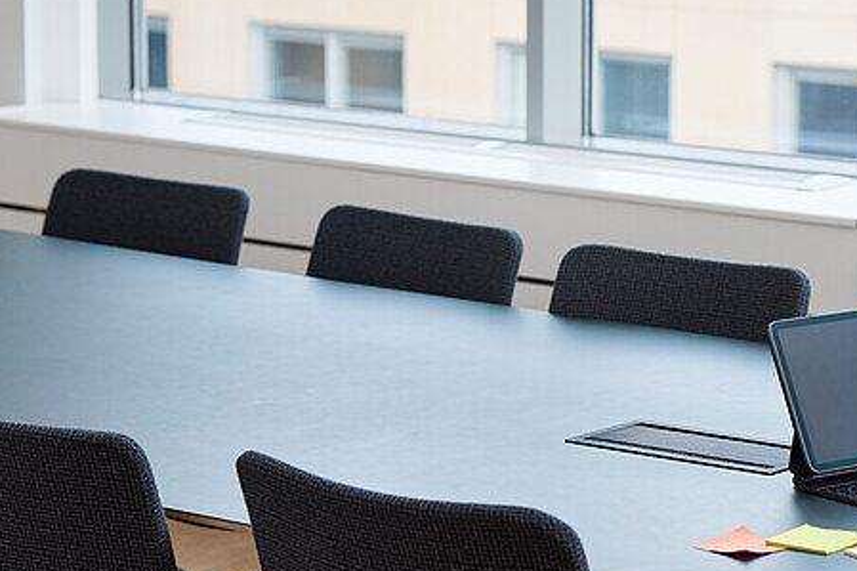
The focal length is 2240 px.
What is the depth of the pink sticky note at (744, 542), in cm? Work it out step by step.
Edge pixels: (696, 548), (782, 548)
Physical span ≈ 10.5 cm
Apparent span = 782 − 696 = 86 px
Distance = focal length × physical span ÷ apparent span = 2240 × 10.5 ÷ 86 = 273.5 cm
